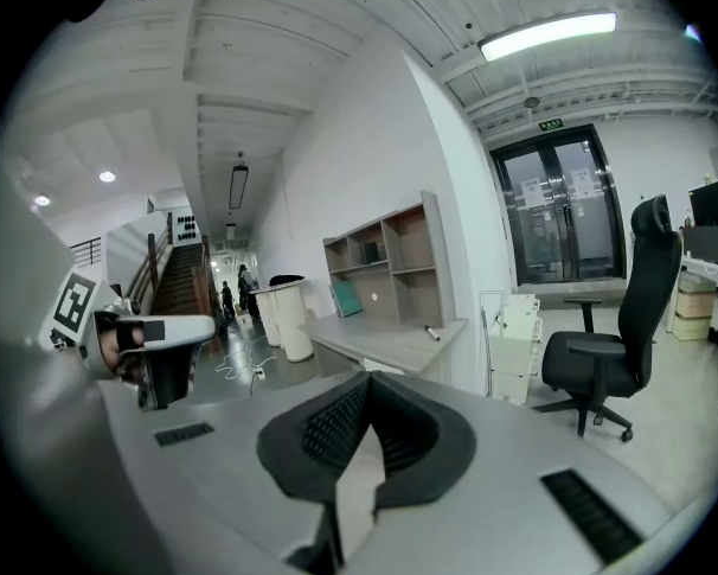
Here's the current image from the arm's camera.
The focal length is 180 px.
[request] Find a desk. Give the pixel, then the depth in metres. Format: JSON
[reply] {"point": [378, 339], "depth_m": 0.77}
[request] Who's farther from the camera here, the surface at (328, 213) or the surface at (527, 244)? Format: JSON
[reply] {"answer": "surface at (527, 244)"}
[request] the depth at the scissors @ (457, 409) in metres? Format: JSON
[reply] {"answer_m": null}
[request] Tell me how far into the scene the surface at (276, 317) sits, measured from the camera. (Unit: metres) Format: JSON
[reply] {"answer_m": 1.60}
